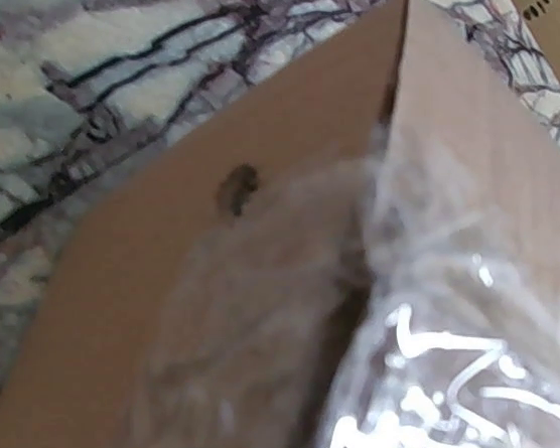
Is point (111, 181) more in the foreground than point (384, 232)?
no
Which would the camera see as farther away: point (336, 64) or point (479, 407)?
point (336, 64)
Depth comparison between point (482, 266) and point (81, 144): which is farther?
point (81, 144)
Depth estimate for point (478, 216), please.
roughly 10 cm
